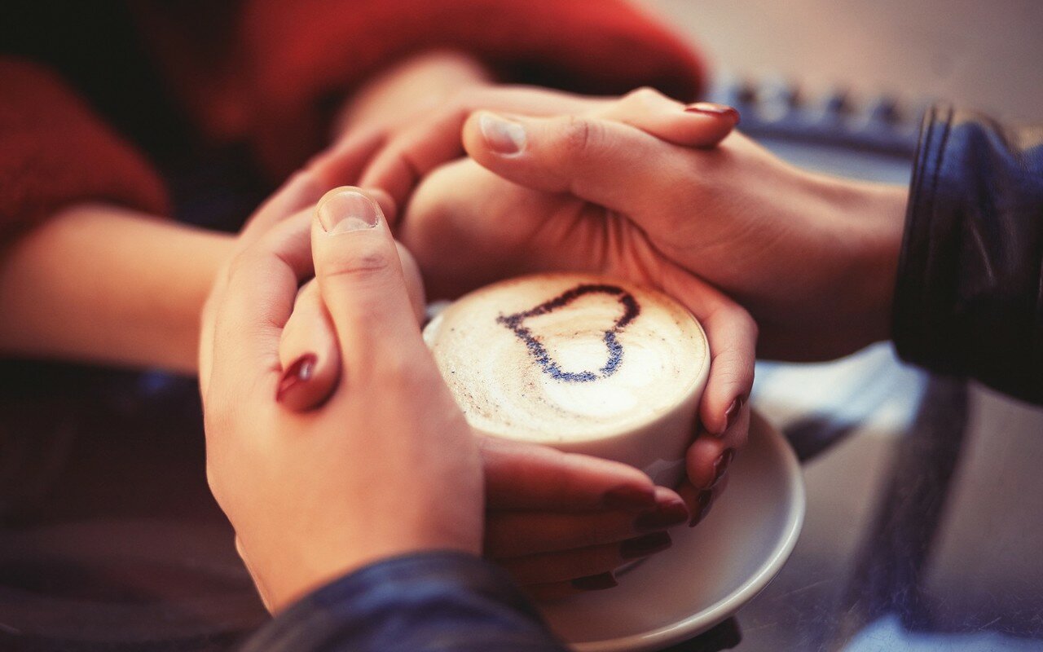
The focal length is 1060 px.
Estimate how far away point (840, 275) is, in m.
0.42
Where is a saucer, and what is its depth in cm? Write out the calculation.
Pixel: (699, 561)
Opposite edges: (578, 650), (801, 475)
Size in pixels = sqrt((801 - 578)^2 + (650 - 475)^2) = 283 px
Actual size: about 9.4 cm
Distance = focal length * actual size / size in pixels = 1060 * 9.4 / 283 = 35.2 cm
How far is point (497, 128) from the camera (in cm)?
40.5
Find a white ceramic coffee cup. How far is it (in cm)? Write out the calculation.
Pixel: (569, 367)
Opposite edges: (425, 328), (699, 398)
Size in pixels = sqrt((699 - 425)^2 + (398 - 328)^2) = 283 px
Actual size: about 9.8 cm
Distance = focal length * actual size / size in pixels = 1060 * 9.8 / 283 = 36.7 cm
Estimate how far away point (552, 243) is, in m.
0.44
